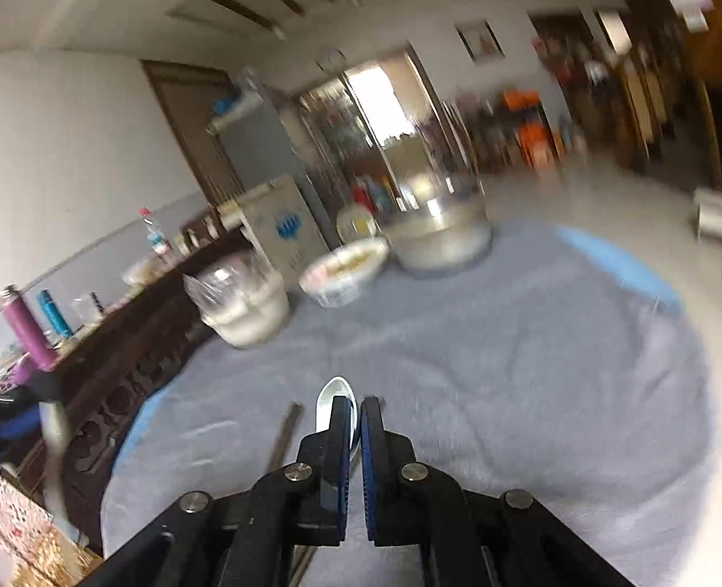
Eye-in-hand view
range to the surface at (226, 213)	1.69m
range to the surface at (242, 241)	1.06m
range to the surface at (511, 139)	3.58m
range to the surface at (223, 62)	3.10m
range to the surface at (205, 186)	2.51m
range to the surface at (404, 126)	4.29m
